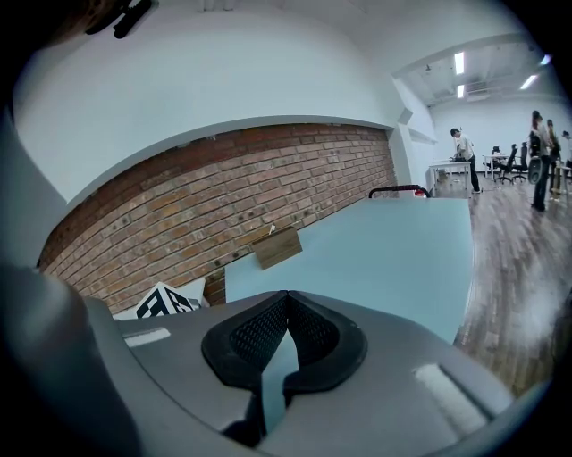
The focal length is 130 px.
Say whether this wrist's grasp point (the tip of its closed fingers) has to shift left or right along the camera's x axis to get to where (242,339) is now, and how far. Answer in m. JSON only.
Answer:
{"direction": "left", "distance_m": 0.018}

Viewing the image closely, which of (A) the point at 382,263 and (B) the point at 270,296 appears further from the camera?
(A) the point at 382,263

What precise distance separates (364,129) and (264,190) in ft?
4.095

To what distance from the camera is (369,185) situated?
116.6 centimetres

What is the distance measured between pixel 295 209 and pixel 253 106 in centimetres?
61.7

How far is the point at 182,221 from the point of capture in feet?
1.877

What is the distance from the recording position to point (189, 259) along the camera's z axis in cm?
60.0

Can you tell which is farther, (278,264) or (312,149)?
(312,149)

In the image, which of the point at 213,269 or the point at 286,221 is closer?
the point at 213,269

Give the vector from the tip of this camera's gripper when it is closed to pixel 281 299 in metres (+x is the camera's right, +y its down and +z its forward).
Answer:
(0.002, 0.002, -0.013)

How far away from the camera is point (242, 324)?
61 mm

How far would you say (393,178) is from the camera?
1422 mm

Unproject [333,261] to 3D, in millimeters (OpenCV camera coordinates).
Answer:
(156, 120, 439)

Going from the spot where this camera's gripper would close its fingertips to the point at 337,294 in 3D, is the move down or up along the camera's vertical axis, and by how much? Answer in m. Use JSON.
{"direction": "down", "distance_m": 0.118}

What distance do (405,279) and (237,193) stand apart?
0.762 m

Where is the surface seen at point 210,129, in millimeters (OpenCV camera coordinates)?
(-361, -448, 496)

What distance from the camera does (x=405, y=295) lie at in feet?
0.713

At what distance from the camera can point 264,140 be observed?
704 mm

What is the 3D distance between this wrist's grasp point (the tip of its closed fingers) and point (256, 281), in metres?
0.404

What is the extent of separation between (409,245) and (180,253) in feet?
3.226

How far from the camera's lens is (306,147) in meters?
0.828

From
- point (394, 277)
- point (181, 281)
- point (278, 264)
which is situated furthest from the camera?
point (181, 281)

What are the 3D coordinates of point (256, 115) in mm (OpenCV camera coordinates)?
(-152, -543, 543)

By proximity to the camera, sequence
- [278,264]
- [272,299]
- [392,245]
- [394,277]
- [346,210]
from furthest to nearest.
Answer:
[346,210] → [278,264] → [392,245] → [394,277] → [272,299]

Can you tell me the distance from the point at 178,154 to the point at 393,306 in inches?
38.67

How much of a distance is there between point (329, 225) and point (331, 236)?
0.544 ft

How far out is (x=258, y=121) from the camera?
1.943 ft
